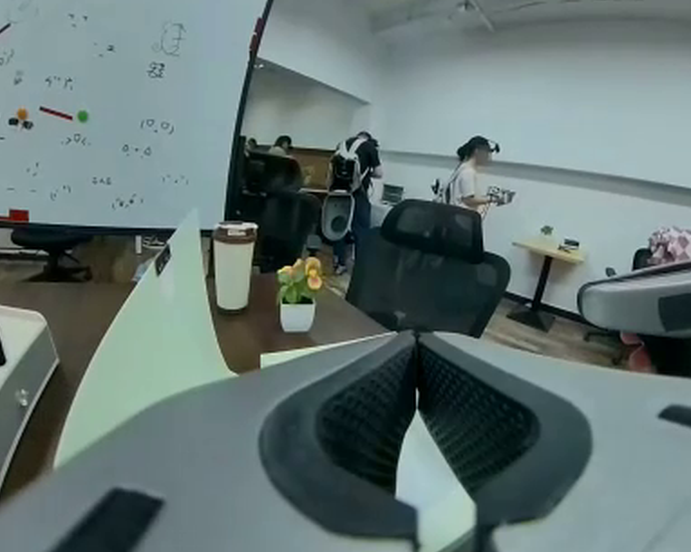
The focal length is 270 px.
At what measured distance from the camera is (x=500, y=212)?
251.1cm

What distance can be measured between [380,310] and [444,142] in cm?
278.5

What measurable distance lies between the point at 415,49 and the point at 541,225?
2.915 meters

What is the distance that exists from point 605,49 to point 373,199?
300.1 cm

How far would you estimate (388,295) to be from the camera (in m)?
0.885

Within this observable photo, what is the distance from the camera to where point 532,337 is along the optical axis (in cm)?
191.7

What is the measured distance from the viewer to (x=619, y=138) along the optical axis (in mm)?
1414

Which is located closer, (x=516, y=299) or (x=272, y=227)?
(x=272, y=227)

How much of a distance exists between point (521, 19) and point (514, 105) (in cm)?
103.7

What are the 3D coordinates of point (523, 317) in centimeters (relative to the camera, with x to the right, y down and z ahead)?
(158.3, 46.0, 220.3)

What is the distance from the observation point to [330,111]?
3924 mm

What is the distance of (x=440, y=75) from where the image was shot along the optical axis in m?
2.624

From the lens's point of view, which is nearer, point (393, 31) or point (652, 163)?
point (652, 163)

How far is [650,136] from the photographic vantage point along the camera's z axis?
119.8 cm

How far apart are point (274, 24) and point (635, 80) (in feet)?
12.455

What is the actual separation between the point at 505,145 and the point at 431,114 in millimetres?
1098

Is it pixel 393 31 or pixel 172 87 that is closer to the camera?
pixel 172 87

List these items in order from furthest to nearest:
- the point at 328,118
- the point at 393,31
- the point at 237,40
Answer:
the point at 328,118 → the point at 393,31 → the point at 237,40

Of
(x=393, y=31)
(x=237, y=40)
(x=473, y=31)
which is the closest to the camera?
(x=237, y=40)

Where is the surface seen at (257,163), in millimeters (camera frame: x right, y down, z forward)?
(-347, -406, 980)

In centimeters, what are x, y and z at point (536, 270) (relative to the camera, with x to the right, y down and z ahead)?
(187.7, 3.4, 233.1)

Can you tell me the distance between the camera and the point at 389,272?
90.3 centimetres

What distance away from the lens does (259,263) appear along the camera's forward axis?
1349mm
